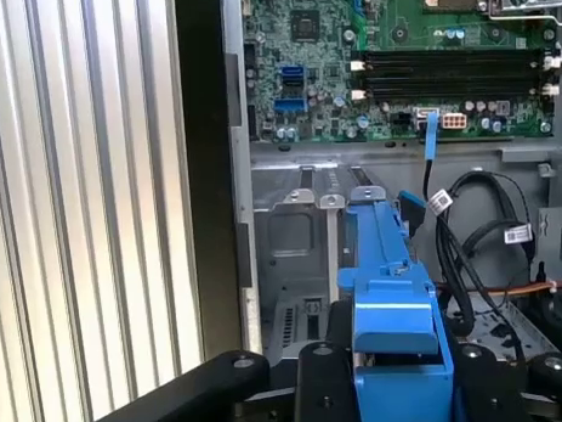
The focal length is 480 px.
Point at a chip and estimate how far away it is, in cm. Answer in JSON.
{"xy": [306, 29], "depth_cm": 35.7}
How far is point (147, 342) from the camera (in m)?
0.405
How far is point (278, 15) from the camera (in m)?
0.353
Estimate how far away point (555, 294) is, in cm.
37.1
